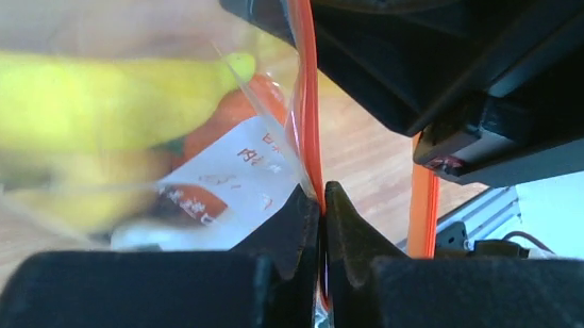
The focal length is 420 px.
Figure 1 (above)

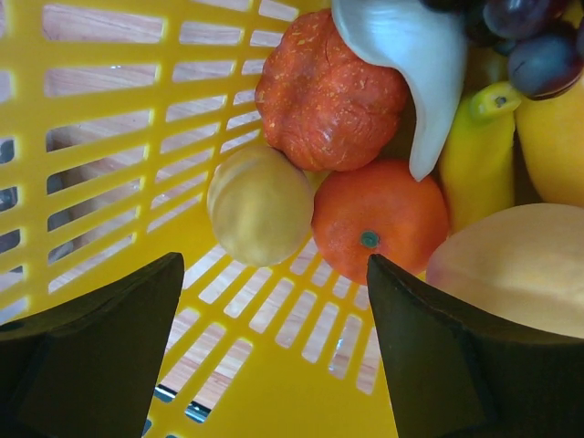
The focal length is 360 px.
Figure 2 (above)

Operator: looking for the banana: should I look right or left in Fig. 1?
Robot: Left
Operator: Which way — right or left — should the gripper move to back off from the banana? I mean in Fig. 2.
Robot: Left
